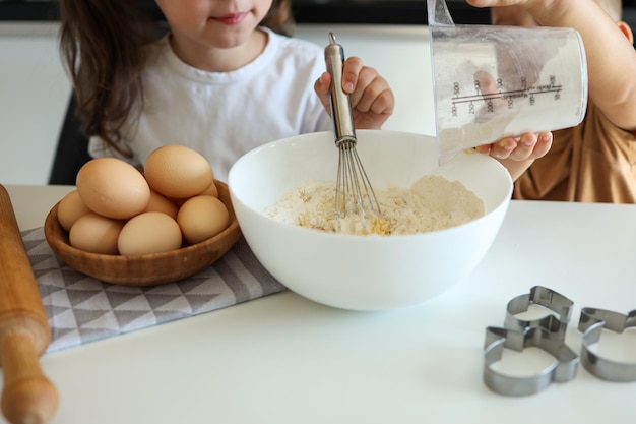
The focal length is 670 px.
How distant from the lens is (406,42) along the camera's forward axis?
152 cm

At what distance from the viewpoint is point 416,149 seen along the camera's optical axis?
855 millimetres

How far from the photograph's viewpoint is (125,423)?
1.87ft

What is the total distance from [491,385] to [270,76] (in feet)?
3.15

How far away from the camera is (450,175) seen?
2.70ft

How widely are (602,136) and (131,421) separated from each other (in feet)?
3.08

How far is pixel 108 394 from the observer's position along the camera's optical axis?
1.98 feet

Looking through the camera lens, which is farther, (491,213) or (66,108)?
(66,108)

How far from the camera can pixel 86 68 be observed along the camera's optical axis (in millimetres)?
1389

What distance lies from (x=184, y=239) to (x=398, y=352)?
11.1 inches

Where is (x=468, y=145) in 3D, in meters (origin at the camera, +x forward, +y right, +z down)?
(0.74, 0.17, -0.07)

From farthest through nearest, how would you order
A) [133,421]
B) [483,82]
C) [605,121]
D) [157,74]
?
[157,74]
[605,121]
[483,82]
[133,421]

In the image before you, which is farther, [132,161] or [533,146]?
[132,161]

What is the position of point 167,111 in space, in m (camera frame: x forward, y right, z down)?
(1.42, -0.32, -0.21)

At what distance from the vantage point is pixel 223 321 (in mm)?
708

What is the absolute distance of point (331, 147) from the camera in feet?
2.87

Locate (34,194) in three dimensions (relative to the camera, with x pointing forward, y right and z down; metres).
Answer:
(1.01, -0.43, -0.03)

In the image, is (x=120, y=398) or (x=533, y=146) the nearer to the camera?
(x=120, y=398)

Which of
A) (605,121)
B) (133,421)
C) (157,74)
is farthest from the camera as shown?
(157,74)

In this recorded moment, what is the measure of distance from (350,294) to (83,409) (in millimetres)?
261

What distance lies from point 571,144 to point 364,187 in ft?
1.80

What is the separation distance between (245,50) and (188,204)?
2.35 feet

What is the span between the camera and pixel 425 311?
28.3 inches
